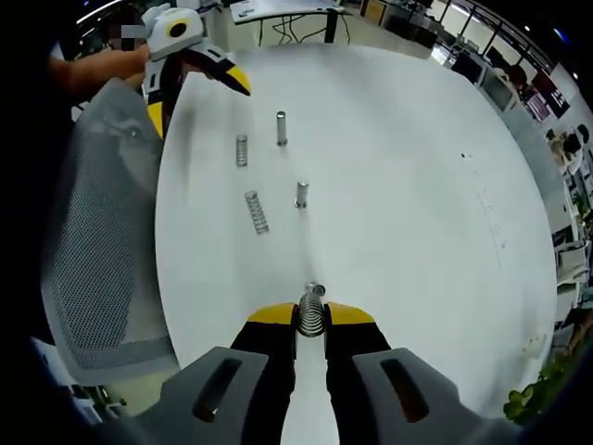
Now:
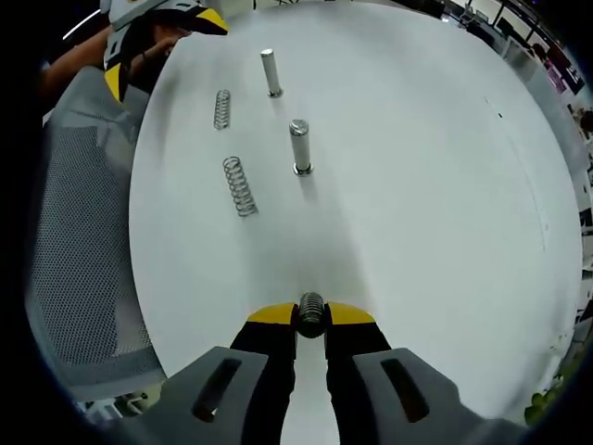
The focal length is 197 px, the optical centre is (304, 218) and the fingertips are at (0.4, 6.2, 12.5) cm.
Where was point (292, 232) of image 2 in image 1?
[292, 246]
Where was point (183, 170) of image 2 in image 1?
[210, 195]
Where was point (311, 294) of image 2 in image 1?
[311, 294]
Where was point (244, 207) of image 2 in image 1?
[260, 227]
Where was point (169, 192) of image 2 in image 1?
[196, 211]
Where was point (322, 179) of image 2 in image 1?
[314, 211]
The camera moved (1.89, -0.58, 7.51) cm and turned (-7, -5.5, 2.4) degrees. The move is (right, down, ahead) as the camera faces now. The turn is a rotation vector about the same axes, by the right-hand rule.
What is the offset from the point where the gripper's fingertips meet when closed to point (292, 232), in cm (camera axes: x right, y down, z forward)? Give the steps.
Same point in image 1: (292, 246)
Lens distortion: small
Without the rotation = (292, 246) rotated by (7, 5.5, -2.4) degrees = (312, 222)
Disparity in x = 312 − 292 = 20 px
Pixels from centre = 312 − 304 = 8 px
Depth = (focal length × move right − pixels from centre × move ahead) ÷ disparity = (197 × 1.89 − 8 × 7.51) ÷ 20 = (372.33 − 60.08) ÷ 20 = 312.25 ÷ 20 = 15.6 cm
Right of the camera = (x − centre x) × depth ÷ focal length = (292 − 304) × 15.6 ÷ 197 = -1.0 cm
Down from the camera = (y − centre y) × depth ÷ focal length = (232 − 218) × 15.6 ÷ 197 = 1.1 cm
From the fingertips = (right, down, depth) − fingertips = (-1.0, 1.1, 15.6) − (0.4, 6.2, 12.5) = (-1.4, -5.1, 3.1) cm
Between the fingers? no
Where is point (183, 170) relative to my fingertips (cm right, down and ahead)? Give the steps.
Same point in image 1: (210, 195)
Lens distortion: too large to triangulate
Estimated depth ≈ 16.9 cm
Right of the camera ≈ -12.2 cm
Down from the camera ≈ -4.9 cm
From the fingertips = (right, down, depth) − fingertips = (-12.2, -4.9, 16.9) − (0.4, 6.2, 12.5) = (-12.6, -11.1, 4.4) cm
Between the fingers? no
